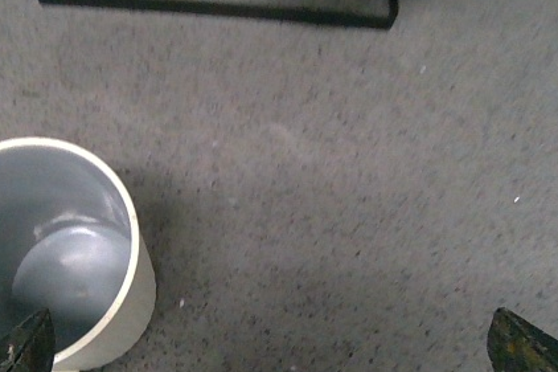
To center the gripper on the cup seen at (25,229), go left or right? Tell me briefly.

left

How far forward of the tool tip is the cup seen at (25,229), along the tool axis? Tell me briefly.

Roughly 14.1 centimeters.

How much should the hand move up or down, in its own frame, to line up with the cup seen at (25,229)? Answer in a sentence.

The gripper should go 7.0 centimeters down.

